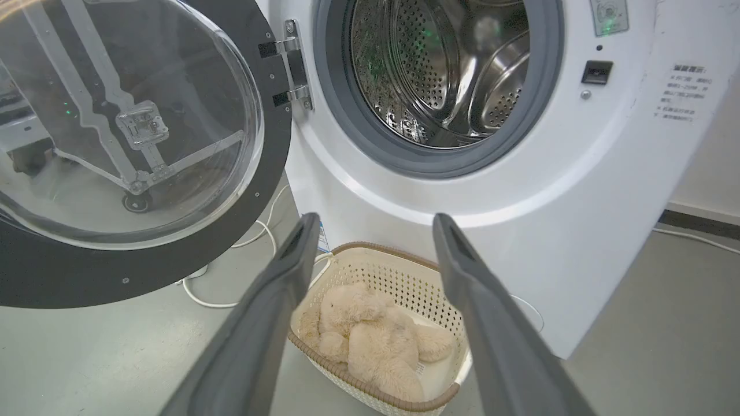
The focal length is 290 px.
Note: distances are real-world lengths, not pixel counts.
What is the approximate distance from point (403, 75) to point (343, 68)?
29.8cm

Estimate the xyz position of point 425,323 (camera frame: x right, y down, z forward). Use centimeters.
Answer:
(11.7, 24.2, 57.6)

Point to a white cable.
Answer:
(211, 305)

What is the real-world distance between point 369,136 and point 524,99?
0.821 ft

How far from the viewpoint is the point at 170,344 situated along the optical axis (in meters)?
0.61

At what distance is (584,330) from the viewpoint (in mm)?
415

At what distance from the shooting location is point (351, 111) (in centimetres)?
49.4

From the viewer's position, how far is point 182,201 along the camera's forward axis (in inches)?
15.99

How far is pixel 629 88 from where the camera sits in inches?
9.99

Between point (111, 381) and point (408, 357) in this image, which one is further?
point (111, 381)

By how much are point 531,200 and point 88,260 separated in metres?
0.54

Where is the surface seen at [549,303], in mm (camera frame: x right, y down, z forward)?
(277, 149, 424)

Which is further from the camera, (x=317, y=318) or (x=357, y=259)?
(x=357, y=259)

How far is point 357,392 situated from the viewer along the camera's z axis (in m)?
0.42

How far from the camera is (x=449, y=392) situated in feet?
1.13

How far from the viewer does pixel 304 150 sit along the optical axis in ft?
1.85

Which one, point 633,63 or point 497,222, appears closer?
point 633,63

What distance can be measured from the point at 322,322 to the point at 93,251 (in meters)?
0.34
